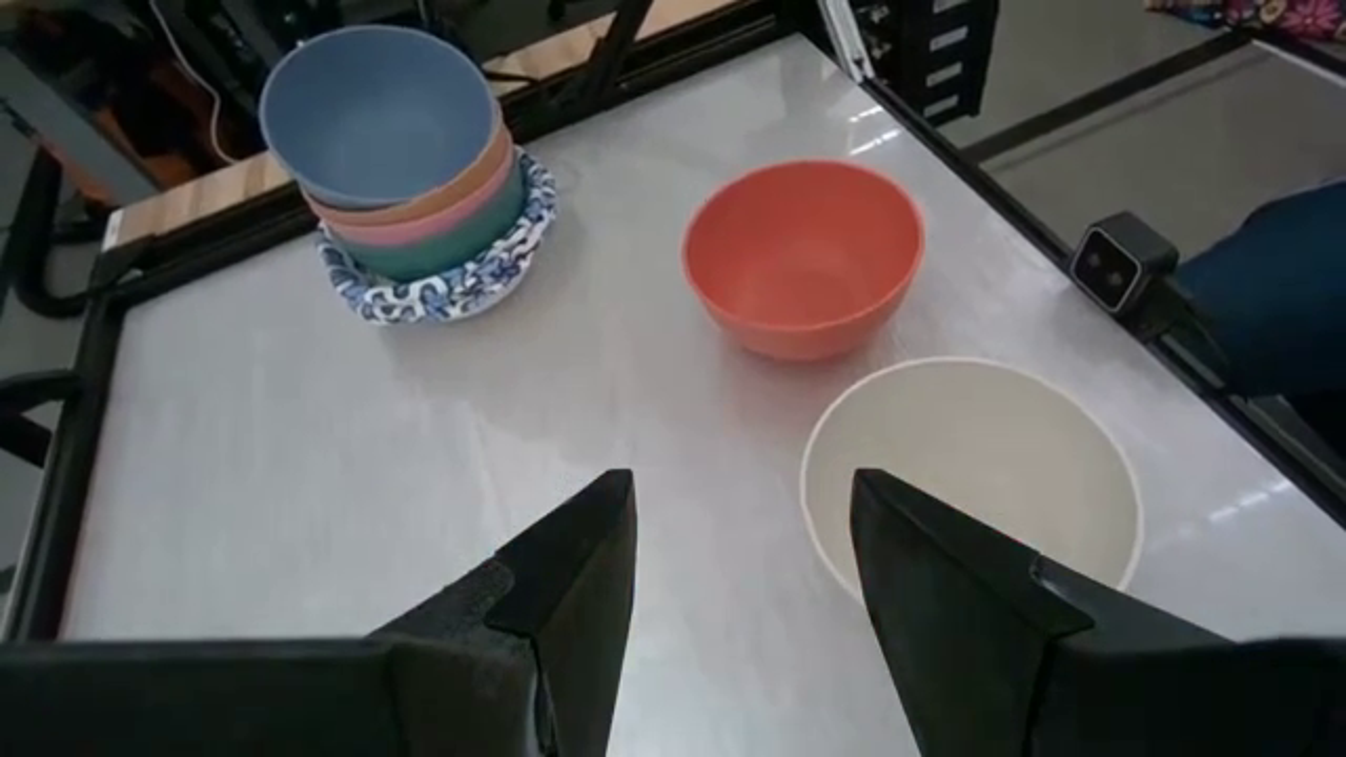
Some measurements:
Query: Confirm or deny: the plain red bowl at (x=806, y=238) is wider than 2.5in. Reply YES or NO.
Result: YES.
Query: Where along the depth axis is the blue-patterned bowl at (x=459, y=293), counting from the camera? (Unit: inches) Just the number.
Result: 19.1
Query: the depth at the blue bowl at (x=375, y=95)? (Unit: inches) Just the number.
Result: 19.6
